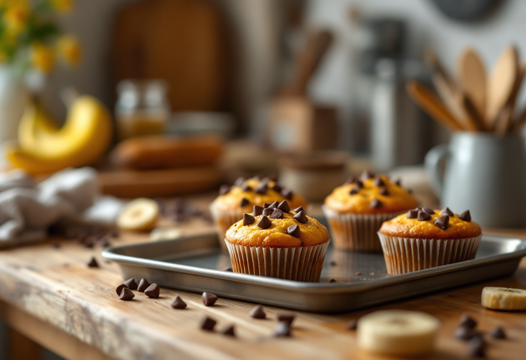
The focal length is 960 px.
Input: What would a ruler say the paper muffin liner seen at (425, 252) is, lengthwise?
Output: around 6.7 cm
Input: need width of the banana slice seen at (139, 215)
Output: around 3.1 cm
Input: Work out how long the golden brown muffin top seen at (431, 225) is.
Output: around 6.9 cm
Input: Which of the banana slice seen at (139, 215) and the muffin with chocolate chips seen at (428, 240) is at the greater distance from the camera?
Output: the banana slice
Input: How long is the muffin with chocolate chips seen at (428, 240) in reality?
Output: around 7.1 cm
